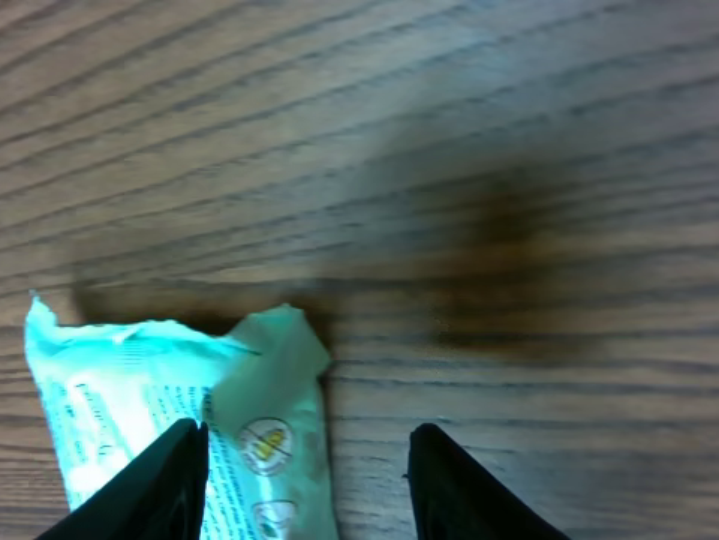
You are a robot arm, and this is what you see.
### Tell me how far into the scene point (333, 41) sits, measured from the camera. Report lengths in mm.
It's about 110 mm away.

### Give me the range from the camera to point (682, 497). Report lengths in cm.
I'd estimate 11.8 cm.

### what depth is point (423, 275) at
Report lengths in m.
0.117 m from the camera.

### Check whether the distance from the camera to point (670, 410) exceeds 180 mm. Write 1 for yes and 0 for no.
0

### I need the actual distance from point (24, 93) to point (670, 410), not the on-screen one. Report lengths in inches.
It's about 7.1 in.

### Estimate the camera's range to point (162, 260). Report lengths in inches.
Roughly 5.0 in from the viewpoint.

